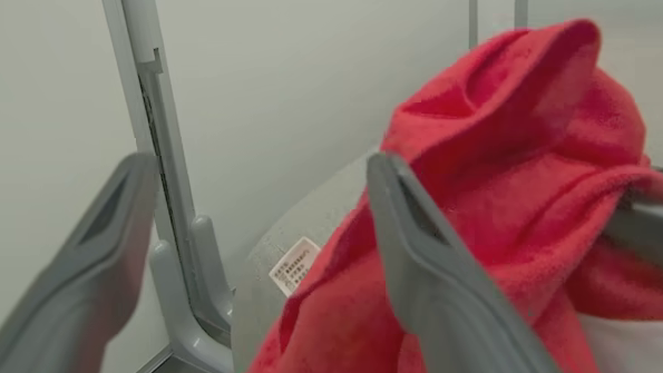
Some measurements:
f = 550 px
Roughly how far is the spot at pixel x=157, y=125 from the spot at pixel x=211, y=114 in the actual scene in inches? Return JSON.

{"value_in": 3.7}

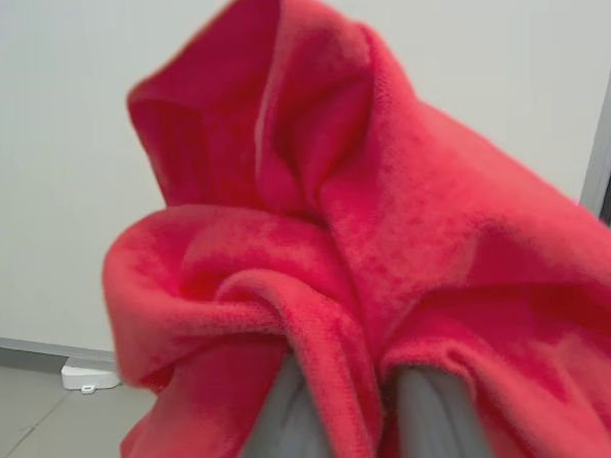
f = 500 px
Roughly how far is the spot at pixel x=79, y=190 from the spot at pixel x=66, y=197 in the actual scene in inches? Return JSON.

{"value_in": 1.0}

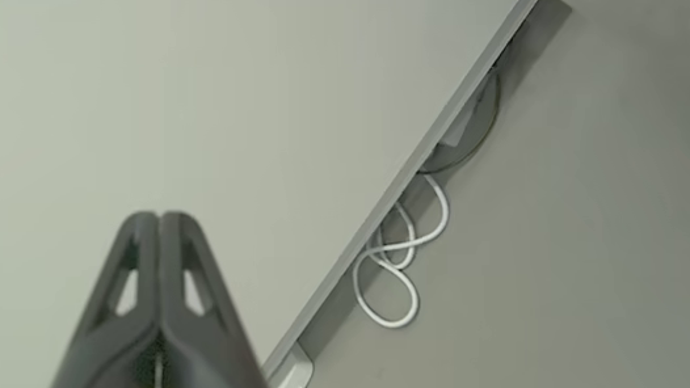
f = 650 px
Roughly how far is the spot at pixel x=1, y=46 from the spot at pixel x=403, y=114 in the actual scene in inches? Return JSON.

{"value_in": 18.6}

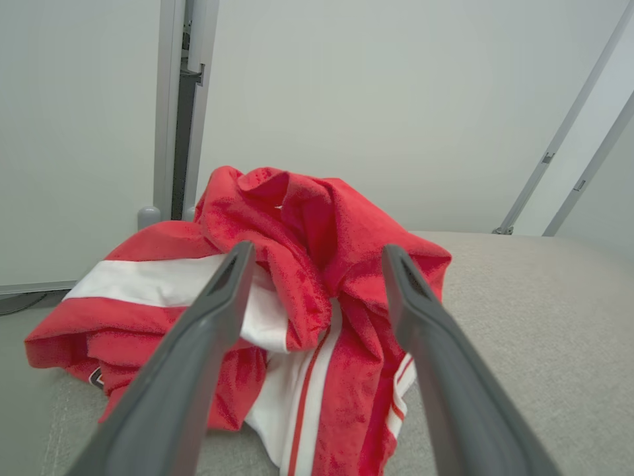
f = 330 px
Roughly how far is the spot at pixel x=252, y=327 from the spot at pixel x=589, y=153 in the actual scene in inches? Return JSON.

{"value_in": 42.2}

